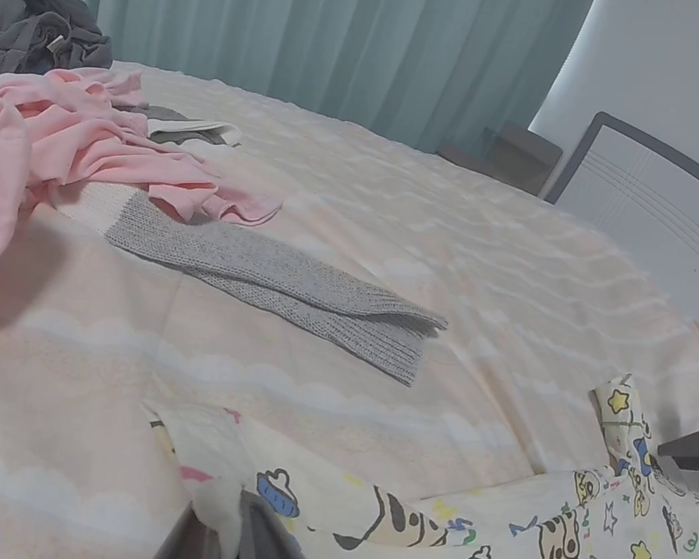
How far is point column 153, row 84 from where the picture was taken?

Depth: 60.9 cm.

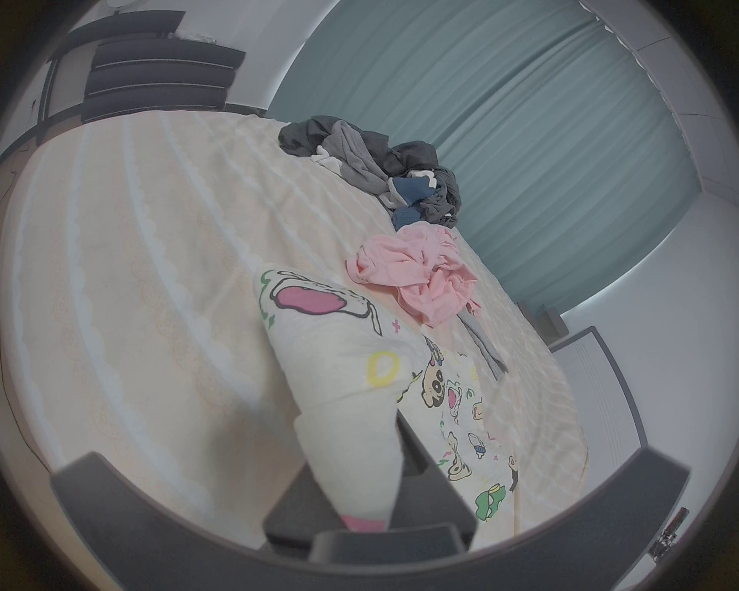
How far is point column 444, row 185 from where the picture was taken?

Depth: 47.6 cm.

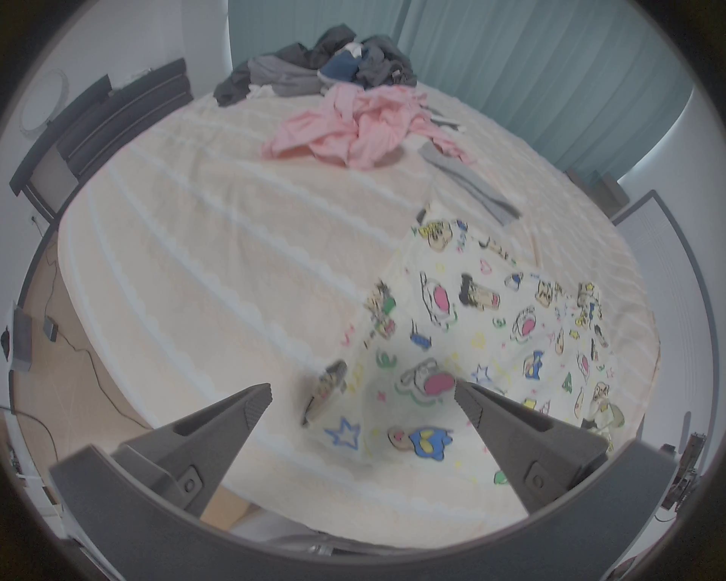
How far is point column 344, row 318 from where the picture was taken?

Depth: 18.4 cm.

